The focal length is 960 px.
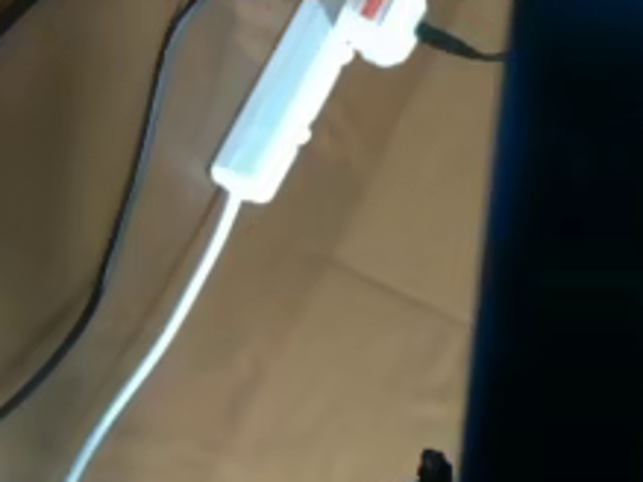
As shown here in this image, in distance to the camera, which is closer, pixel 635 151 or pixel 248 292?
pixel 635 151

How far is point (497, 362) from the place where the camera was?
54 mm

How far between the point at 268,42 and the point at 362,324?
46.6 centimetres

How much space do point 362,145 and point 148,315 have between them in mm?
342

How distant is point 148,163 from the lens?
464mm

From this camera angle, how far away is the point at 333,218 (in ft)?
2.956

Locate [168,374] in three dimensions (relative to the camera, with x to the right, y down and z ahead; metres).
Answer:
(-0.094, 0.086, 0.659)

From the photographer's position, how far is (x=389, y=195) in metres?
0.957

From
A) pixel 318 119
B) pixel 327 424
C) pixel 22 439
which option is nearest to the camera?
pixel 22 439

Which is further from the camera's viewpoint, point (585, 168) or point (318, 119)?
point (318, 119)

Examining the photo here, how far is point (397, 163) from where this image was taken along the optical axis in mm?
959

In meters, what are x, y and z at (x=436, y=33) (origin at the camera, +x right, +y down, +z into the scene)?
(0.068, -0.123, 0.564)

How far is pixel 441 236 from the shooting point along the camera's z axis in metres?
0.941

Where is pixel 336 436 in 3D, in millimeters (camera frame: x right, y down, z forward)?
(18, 186, 941)

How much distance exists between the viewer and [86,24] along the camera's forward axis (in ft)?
1.184

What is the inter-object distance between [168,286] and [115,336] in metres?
0.051

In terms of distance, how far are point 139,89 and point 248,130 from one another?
119mm

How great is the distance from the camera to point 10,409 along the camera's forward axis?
1.502ft

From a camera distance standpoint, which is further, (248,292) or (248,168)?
(248,292)

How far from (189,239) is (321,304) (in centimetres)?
40.8

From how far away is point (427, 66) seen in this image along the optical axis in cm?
95.3

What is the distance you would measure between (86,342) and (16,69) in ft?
0.654

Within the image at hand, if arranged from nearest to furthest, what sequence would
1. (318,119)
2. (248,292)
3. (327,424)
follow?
(318,119) → (248,292) → (327,424)
